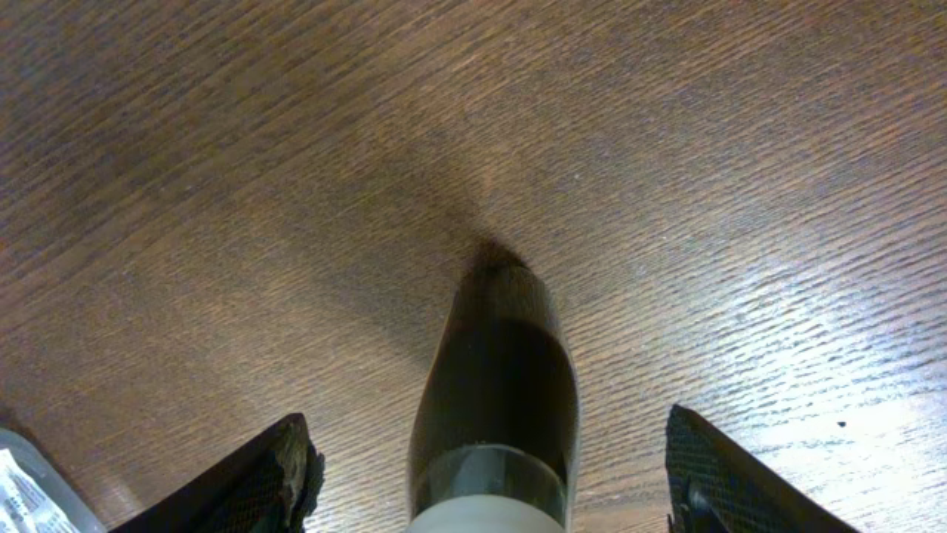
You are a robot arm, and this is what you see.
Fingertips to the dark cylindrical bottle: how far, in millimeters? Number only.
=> 26
